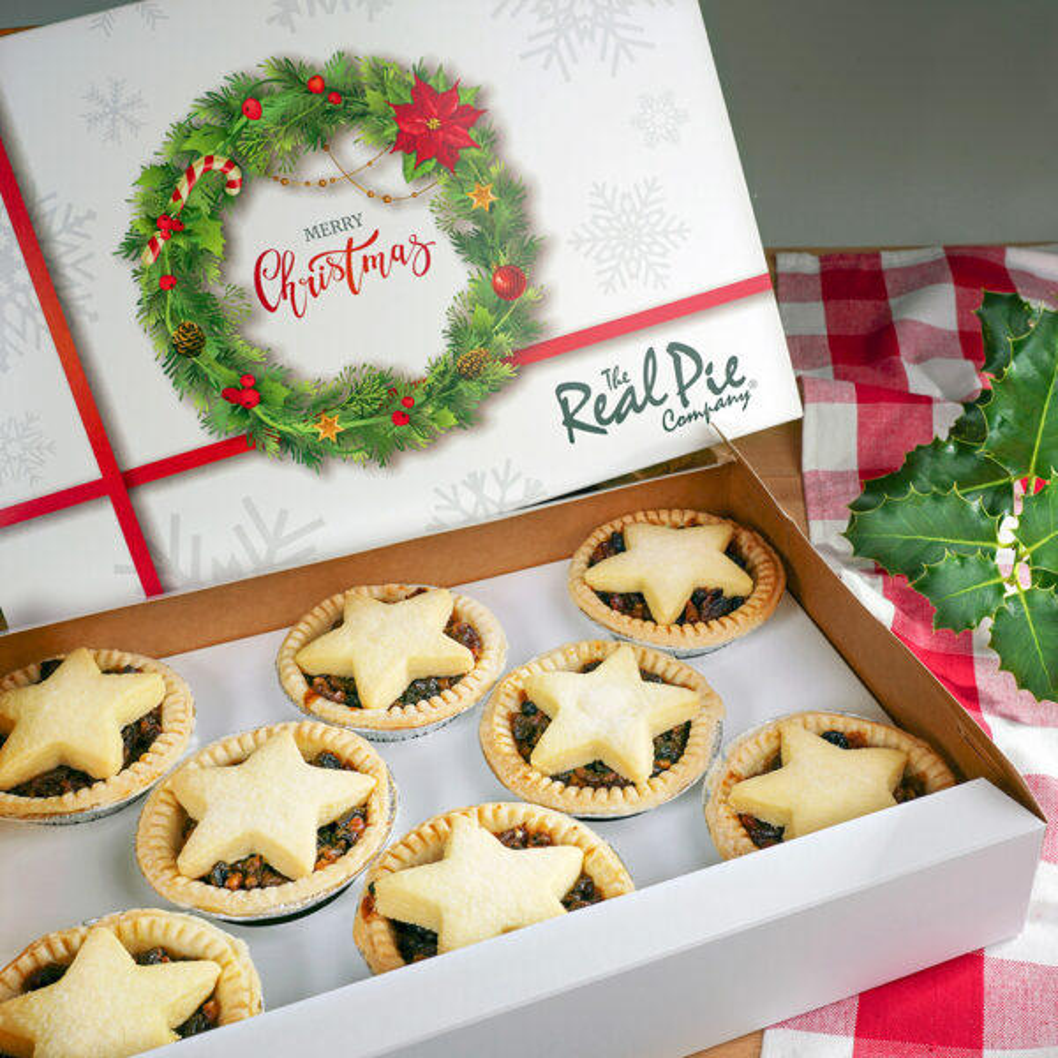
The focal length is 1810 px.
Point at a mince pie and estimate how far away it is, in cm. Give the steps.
Location: (480, 882)
Edges: (357, 917), (603, 843)
Apparent size = √((603 - 357)² + (917 - 843)²) = 257 px
Actual size ≈ 7.0 cm
Depth = focal length × actual size / apparent size = 1810 × 7.0 / 257 = 49.3 cm
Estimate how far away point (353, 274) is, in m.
0.565
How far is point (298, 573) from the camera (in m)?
0.584
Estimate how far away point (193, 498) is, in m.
0.565
